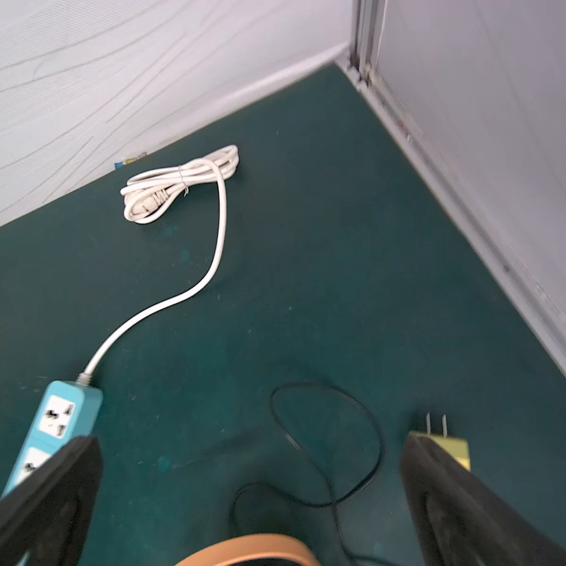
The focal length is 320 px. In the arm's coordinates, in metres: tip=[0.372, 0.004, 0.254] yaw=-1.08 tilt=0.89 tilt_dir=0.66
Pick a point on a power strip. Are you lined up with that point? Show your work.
Power strip: at (61, 416)
Going straight down, the gripper lands at: (290, 439)
Error right in the image ≈ -0.246 m
Error up in the image ≈ 0.018 m
Image right, in the arm's axes = (cos(yaw), sin(yaw)) = (cos(-1.08), sin(-1.08)) = (0.471, -0.882)
Image up, in the arm's axes = (-sin(yaw), cos(yaw)) = (0.882, 0.471)
Move = error right · image right + error up · image up = -0.246 · (0.471, -0.882) + 0.018 · (0.882, 0.471) = (-0.100, 0.225) m
New position = tip + move = (0.372, 0.004) + (-0.100, 0.225) = (0.272, 0.229) m
Distance to move = √((-0.100)² + 0.225²) = 0.246 m
Lined up (within 0.02 m)? 0.246 ≥ 0.02, so no
